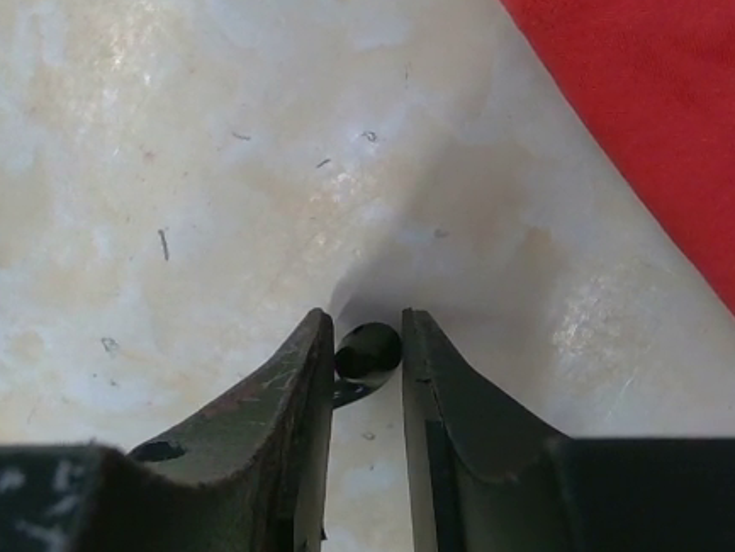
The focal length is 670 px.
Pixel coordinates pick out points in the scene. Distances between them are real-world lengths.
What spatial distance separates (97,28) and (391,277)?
3.42 inches

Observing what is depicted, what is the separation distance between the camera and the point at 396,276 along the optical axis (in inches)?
5.92

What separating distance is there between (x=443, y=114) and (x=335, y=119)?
0.078ft

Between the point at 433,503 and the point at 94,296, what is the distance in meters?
0.120

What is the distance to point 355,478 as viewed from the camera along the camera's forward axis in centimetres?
16.5

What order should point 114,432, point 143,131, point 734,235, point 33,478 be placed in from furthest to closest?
point 114,432
point 143,131
point 734,235
point 33,478

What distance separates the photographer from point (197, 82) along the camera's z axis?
0.147 meters

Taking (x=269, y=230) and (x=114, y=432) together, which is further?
(x=114, y=432)

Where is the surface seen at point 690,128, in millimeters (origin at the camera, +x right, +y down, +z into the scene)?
(63, -29, 125)

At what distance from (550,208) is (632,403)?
4.8 centimetres

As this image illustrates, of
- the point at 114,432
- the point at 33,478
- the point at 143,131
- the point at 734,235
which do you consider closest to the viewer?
the point at 33,478

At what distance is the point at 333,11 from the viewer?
138 mm

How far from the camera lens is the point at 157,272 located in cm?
16.1

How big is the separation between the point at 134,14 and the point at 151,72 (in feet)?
0.043

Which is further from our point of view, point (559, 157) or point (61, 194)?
point (61, 194)

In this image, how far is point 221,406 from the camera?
93 millimetres

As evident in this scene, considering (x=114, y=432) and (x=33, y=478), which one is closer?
(x=33, y=478)

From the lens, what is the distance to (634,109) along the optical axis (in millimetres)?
127

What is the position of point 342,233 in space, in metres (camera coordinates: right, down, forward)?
(-0.006, -0.010, 0.150)

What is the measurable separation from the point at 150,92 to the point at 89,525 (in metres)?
0.134

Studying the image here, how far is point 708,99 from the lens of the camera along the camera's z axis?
122 millimetres

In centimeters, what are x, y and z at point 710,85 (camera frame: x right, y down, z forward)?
(6.5, -3.6, 12.1)

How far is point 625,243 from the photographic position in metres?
0.139
